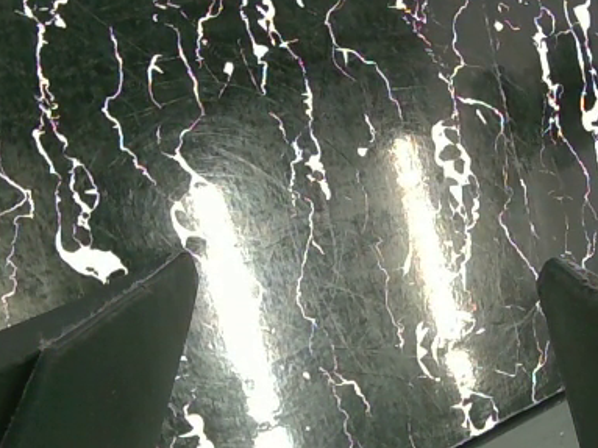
What's the distance from my viewpoint to point (369, 258)? (Unit: millimeters) No need to be exact. Leave out the unit. 364
What's the range from the camera to point (272, 436)? (Unit: millimeters) No need to be exact. Leave out the unit. 345
Quick one: depth of point (28, 273)? (Unit: millimeters) No need to be exact. Leave out the unit. 305
hey which is further back, point (353, 266) or point (121, 422) point (353, 266)
Roughly how far is point (353, 266) from point (28, 273) in the actual scene? (Unit: millimeters) No need to be exact. Leave out the unit. 168
Quick one: depth of point (66, 280)? (Unit: millimeters) No need to be exact. Leave out the unit. 311
How far away does point (131, 77) sit from the point where this was shot? (Unit: millimeters) No need to be exact. Leave out the unit. 319
What's the straight distance from point (369, 258) over to point (121, 422)? (Unit: millimeters) No need to be exact. Leave out the unit. 261
